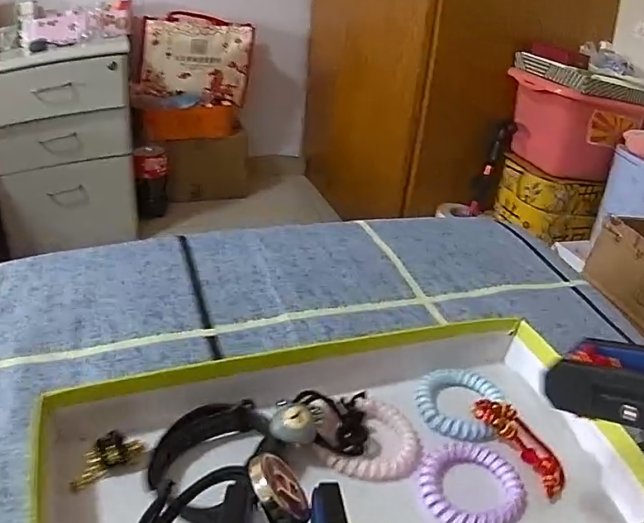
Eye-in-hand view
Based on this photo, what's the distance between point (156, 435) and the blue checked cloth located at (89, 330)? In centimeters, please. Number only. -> 10.2
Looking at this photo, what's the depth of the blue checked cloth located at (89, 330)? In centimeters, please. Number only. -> 29.4
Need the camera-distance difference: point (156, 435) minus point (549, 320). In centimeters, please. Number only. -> -13.3
